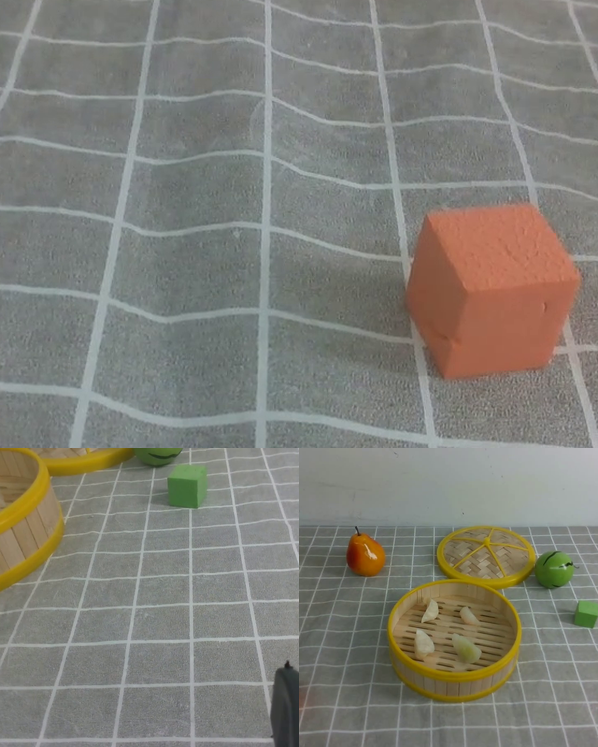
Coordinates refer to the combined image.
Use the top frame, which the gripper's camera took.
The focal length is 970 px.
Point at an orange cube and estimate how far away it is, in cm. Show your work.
Location: (495, 289)
Edge pixels: (405, 298), (580, 283)
Span in pixels = sqrt((580 - 405)**2 + (298 - 283)**2) = 176 px
Real span ~ 5.3 cm
Depth = focal length * real span / span in pixels = 970 * 5.3 / 176 = 29.2 cm
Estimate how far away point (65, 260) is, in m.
0.298
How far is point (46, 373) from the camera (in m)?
0.265
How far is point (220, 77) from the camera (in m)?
0.377
